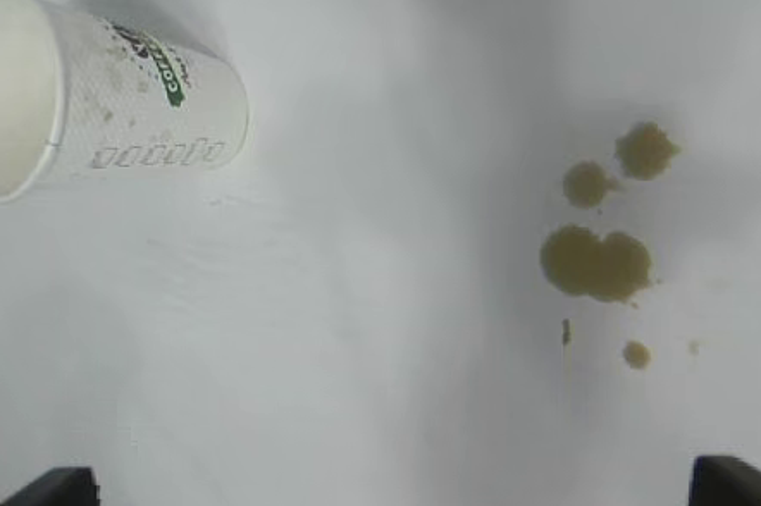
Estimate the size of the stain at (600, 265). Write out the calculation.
Physical size ≈ 4.0 cm
Edge pixels: (542, 256), (649, 273)
Size in the image = √((649 - 542)² + (273 - 256)²) = 108 px
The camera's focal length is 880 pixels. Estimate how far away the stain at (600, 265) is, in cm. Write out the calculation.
Depth = focal length × physical size / size in the image = 880 × 4.0 / 108 = 32.6 cm
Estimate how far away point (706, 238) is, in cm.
30.7
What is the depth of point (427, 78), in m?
0.359
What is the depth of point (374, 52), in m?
0.371
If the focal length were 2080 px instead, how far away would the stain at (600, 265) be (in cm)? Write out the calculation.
Depth = focal length × physical size / size in the image = 2080 × 4.0 / 108 = 77.0 cm
